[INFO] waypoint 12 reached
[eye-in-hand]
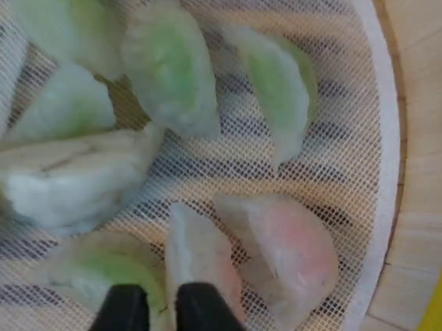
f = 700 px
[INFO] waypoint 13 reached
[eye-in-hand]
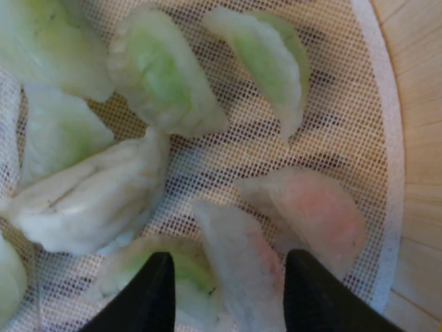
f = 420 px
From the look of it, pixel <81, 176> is 5 inches from the camera.
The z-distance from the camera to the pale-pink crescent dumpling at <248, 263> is 5 inches.
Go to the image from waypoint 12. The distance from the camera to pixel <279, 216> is 9 inches.
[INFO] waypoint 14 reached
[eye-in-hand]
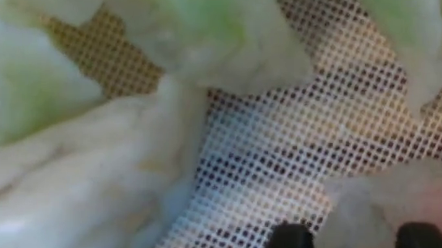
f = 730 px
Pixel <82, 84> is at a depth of 5 inches.
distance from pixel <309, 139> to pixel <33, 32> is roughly 2 inches
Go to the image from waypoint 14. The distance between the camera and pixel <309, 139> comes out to 5 inches.
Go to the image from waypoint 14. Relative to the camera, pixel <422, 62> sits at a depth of 5 inches.
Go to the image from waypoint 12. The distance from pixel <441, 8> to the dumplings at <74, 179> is 5 inches.
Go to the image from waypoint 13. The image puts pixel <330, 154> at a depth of 6 inches.
